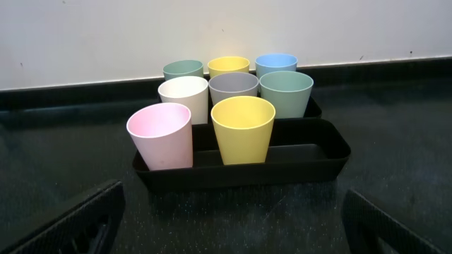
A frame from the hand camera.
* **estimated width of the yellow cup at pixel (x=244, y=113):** 0.068 m
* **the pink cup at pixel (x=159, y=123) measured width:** 0.070 m
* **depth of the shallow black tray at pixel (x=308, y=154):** 0.337 m
